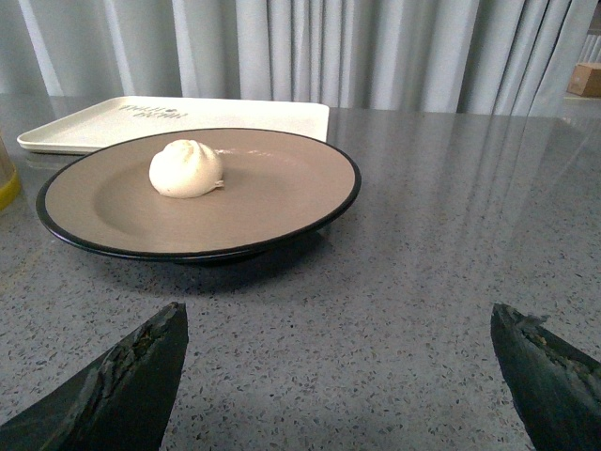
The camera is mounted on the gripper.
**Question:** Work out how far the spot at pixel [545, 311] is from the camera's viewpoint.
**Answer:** The camera sees the spot at pixel [545, 311] at a depth of 22.7 centimetres.

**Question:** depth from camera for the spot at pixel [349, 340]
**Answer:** Relative to the camera, the spot at pixel [349, 340] sits at a depth of 20.3 centimetres.

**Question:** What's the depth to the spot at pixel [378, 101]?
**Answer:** In this image, the depth of the spot at pixel [378, 101] is roughly 69.4 centimetres.

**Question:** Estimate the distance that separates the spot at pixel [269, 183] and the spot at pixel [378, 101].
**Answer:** As the crow flies, the spot at pixel [269, 183] to the spot at pixel [378, 101] is 44.8 centimetres.

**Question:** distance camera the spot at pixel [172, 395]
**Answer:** The spot at pixel [172, 395] lies at roughly 9.4 centimetres from the camera.

